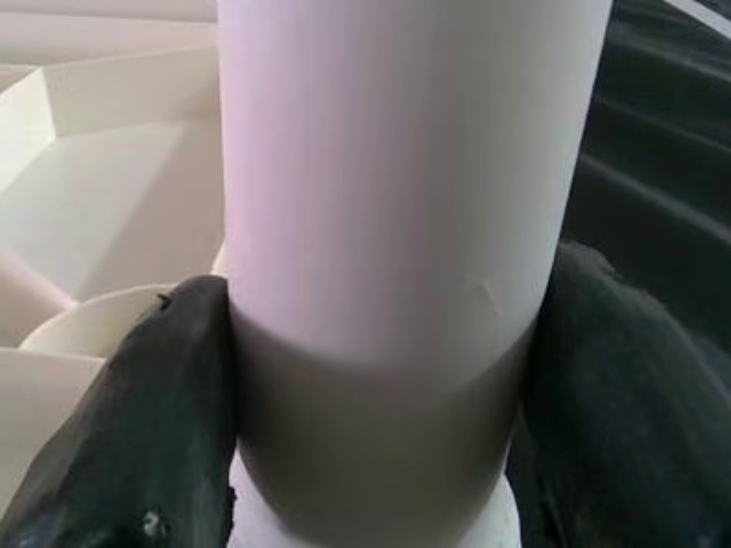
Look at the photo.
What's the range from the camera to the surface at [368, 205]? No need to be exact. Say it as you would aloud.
sixty-six millimetres
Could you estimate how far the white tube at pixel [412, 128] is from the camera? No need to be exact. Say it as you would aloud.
sixty-three millimetres
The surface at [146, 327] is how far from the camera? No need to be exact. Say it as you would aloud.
seventy-six millimetres
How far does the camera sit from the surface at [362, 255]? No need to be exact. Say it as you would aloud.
sixty-nine millimetres
